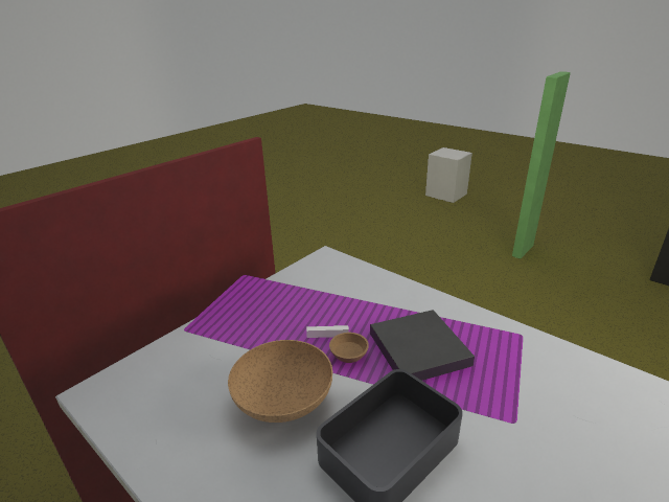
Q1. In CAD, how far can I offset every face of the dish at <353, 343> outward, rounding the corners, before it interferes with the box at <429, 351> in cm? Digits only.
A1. 2.2

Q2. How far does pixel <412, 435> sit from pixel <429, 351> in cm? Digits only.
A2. 17.6

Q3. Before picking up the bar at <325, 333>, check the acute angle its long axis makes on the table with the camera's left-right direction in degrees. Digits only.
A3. 1

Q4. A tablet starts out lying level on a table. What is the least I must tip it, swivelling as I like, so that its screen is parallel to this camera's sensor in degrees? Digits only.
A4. 61

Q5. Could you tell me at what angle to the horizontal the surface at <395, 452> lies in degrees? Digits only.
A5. 0

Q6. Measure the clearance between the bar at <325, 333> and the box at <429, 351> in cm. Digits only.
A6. 4.4

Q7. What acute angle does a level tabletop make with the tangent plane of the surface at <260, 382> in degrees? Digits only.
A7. 31

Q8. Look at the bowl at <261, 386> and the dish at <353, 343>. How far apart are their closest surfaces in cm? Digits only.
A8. 4.2

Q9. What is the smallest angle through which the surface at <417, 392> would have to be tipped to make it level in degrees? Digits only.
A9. 90

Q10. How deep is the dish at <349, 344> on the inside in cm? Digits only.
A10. 1.6

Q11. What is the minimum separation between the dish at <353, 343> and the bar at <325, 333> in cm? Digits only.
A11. 1.2

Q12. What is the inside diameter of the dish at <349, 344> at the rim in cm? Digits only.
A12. 6.8

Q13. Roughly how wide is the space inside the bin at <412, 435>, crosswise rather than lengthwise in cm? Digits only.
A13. 12.5

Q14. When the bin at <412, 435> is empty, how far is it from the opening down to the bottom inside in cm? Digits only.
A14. 5.3

